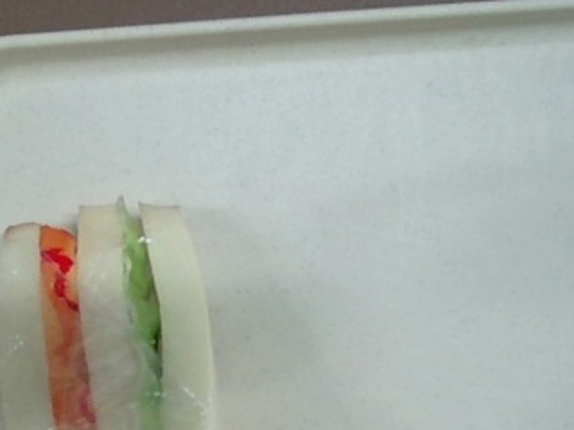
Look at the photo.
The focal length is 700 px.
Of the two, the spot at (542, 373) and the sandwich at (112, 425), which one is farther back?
Looks like the spot at (542, 373).
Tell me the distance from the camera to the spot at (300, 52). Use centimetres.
Somewhere near 21.1 cm.
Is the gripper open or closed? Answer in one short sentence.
I can't tell, because no part of the gripper is visible in the photo.
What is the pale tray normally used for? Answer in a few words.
holding or carrying items such as food
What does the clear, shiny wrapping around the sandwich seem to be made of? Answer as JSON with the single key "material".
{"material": "plastic"}
